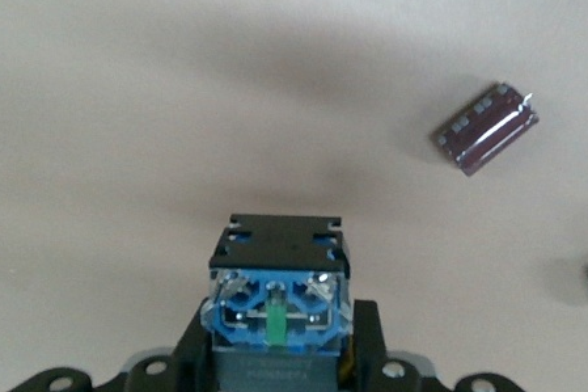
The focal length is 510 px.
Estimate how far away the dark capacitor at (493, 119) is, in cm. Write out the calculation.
Real size ≈ 5.4 cm
Edge pixels: (445, 158), (523, 96)
Size in the image = √((523 − 445)² + (158 − 96)²) = 100 px
Depth = focal length × real size ÷ size in the image = 510 × 5.4 ÷ 100 = 27.5 cm
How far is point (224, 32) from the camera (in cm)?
29.3
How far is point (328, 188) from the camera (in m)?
0.32
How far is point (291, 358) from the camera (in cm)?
13.3
